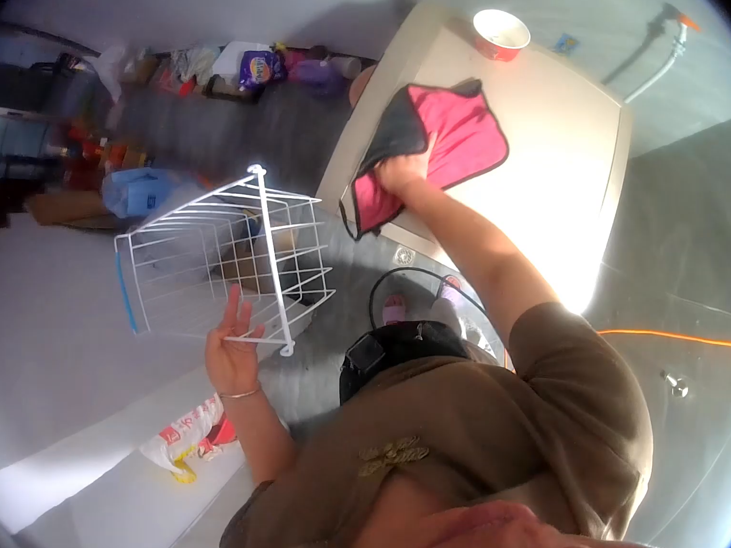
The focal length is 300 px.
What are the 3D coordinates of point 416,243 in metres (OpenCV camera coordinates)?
(0.095, -0.056, 0.540)

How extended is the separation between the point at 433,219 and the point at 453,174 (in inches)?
6.01

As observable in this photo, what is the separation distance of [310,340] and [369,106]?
4.065 feet

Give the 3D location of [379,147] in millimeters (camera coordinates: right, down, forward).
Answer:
(28, -240, 521)

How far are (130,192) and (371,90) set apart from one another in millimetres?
1106

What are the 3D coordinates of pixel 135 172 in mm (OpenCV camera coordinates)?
(-1071, -495, 1011)

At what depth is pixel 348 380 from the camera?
0.46 metres

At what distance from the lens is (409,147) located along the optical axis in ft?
1.64

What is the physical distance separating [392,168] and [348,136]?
0.427ft

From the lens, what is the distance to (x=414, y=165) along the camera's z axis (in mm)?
493

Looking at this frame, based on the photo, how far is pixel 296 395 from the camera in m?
1.62

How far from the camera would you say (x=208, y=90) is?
1.50 metres

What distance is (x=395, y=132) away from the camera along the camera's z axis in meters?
0.51

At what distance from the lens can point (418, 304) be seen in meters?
1.40

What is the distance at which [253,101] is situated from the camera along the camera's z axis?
1.46m

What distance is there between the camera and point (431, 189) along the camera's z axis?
1.475 feet

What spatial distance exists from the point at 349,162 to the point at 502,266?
1.187 ft
